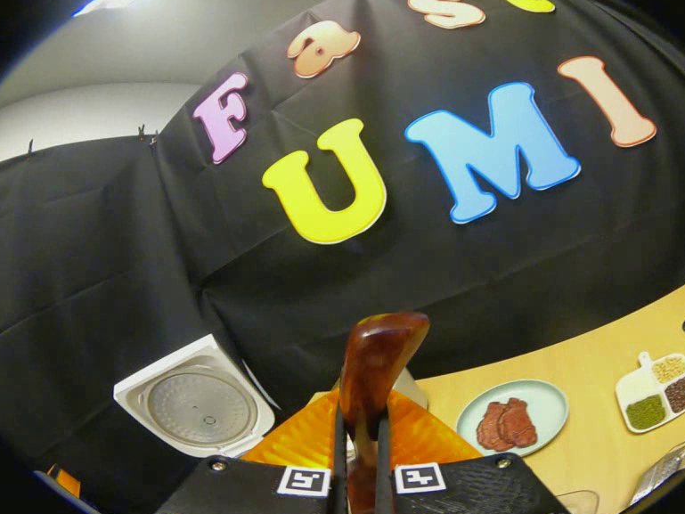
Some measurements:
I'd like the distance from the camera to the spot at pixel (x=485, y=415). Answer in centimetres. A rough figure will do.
41

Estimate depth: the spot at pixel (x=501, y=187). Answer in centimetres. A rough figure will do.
57

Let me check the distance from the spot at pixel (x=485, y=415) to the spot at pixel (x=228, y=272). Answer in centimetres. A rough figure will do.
88

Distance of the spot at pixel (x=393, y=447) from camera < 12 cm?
yes

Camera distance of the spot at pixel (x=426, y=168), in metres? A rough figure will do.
0.64

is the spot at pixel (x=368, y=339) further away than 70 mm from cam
yes

